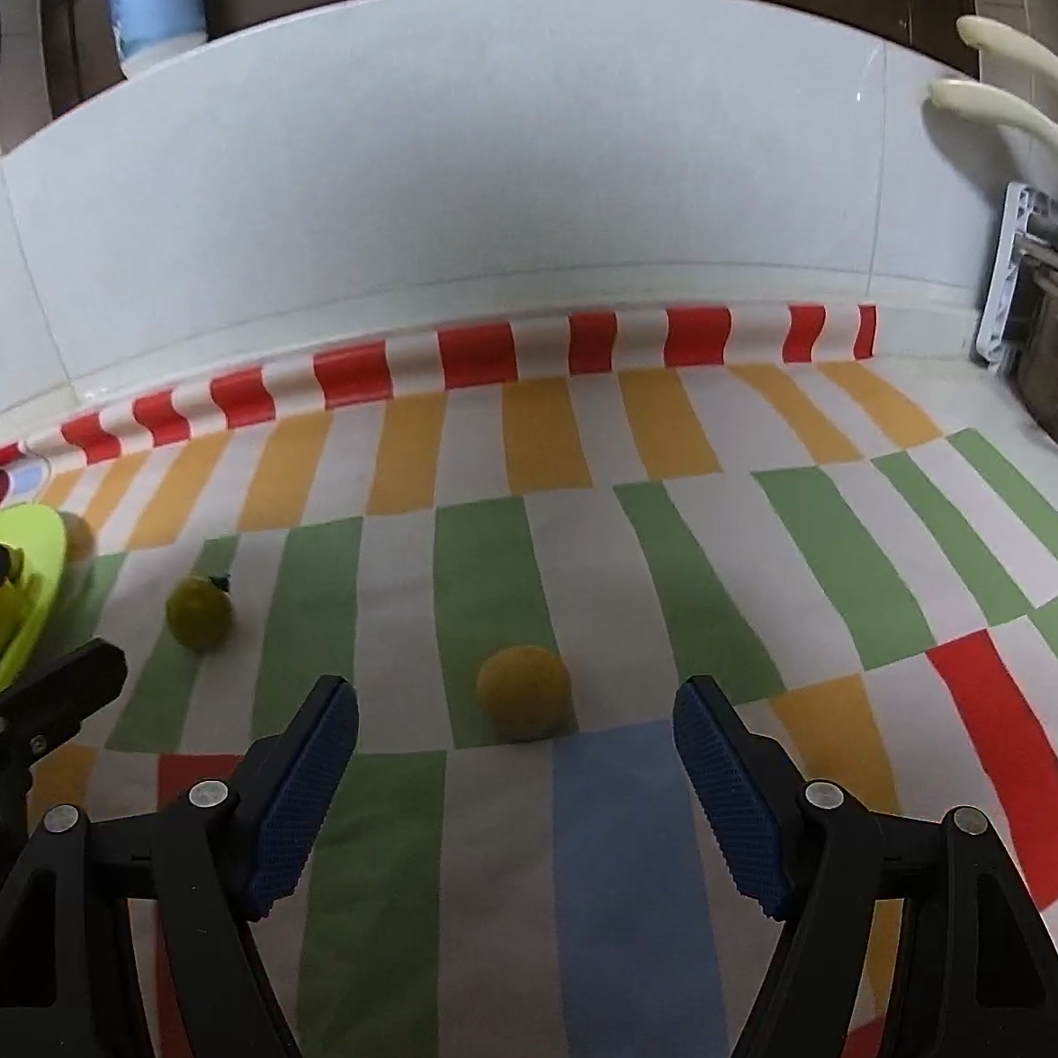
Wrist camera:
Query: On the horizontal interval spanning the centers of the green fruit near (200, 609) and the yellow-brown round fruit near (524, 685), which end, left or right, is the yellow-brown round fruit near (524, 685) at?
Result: right
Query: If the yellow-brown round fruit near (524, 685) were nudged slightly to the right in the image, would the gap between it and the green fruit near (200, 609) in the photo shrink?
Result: no
